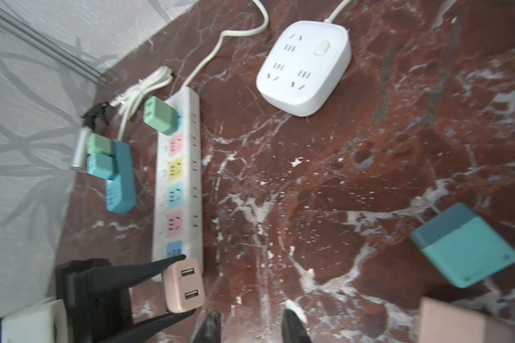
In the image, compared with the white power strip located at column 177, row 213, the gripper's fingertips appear lower.
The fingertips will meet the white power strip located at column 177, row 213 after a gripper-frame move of 101 millimetres left, 82 millimetres down and 220 millimetres forward.
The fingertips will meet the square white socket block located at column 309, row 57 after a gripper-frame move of 76 millimetres right, 108 millimetres up and 238 millimetres forward.
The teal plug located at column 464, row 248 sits 168 millimetres from the gripper's fingertips.
